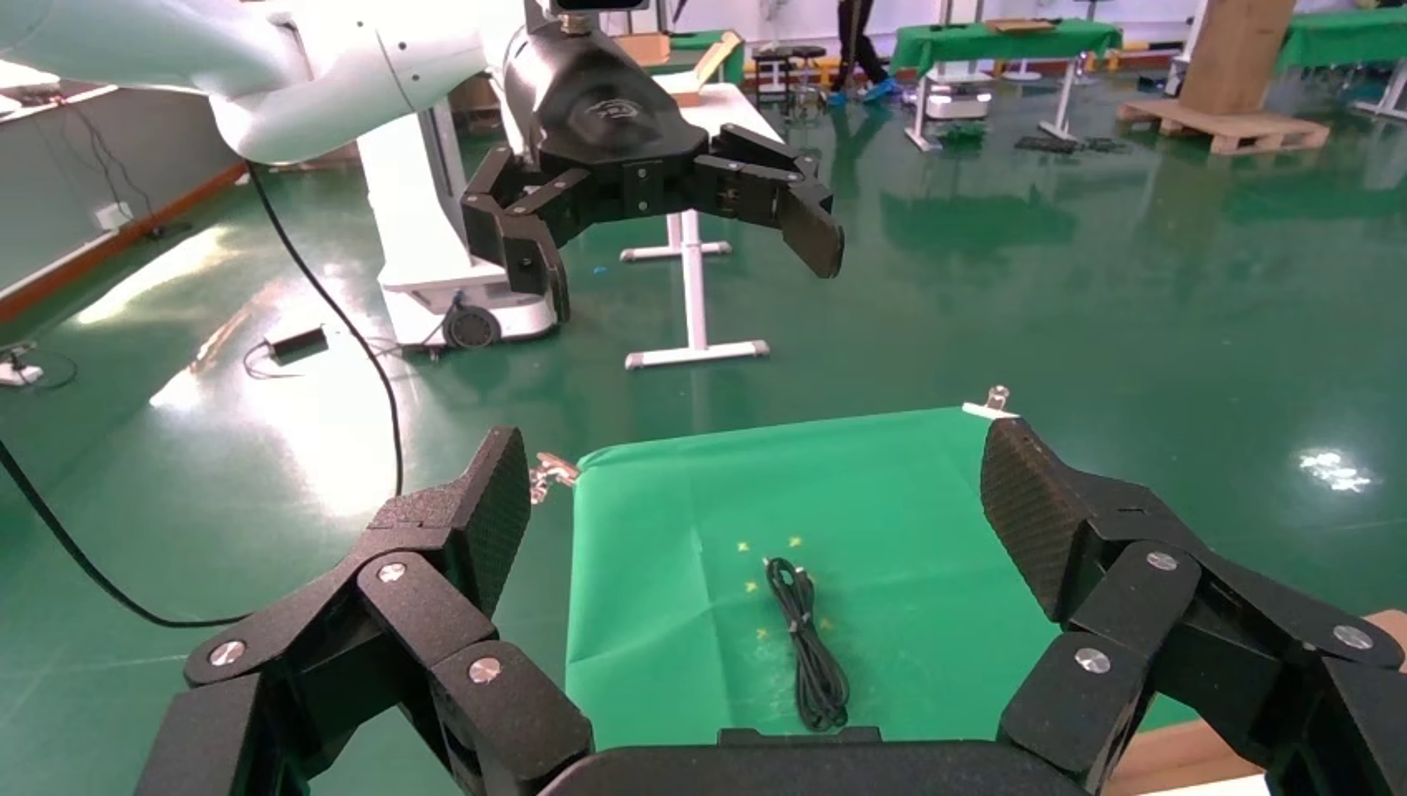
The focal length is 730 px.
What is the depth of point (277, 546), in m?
1.431
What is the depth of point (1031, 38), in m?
3.302
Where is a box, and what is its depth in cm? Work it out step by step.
Pixel: (1213, 87)
Edges: (1197, 41), (1275, 65)
Apparent size = √((1275 - 1197)² + (65 - 41)²) = 82 px
True size ≈ 37.4 cm
Depth = focal length × true size / apparent size = 730 × 37.4 / 82 = 333.0 cm
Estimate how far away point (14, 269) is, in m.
2.391
